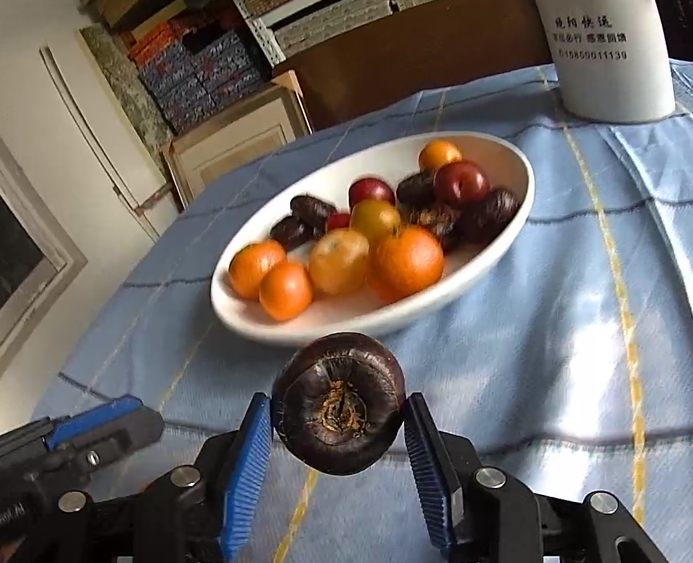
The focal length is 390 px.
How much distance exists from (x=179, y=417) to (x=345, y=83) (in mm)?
1150

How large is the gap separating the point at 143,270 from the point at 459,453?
22.05 inches

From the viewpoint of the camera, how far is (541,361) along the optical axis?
0.17 m

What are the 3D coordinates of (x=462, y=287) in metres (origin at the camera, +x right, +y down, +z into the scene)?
(0.059, 0.003, 0.194)

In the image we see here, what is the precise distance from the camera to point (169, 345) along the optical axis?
0.34 metres

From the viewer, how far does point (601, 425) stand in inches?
5.20

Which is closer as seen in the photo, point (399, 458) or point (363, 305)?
point (399, 458)

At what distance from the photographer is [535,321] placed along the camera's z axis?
18.9 cm

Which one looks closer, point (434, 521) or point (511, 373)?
point (434, 521)

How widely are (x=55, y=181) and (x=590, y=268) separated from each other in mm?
1510

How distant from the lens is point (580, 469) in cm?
12.2

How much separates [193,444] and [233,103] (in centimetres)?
135.3

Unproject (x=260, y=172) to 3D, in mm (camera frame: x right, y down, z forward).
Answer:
(-144, -185, 636)

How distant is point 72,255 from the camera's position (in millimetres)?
1173

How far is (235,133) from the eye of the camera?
129.0 cm

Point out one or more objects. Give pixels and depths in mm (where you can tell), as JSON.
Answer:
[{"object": "bowl", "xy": [261, 316]}, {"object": "dark fruit", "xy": [340, 430], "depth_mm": 115}]

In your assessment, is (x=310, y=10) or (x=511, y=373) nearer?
(x=511, y=373)

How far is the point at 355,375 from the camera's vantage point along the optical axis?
118 millimetres
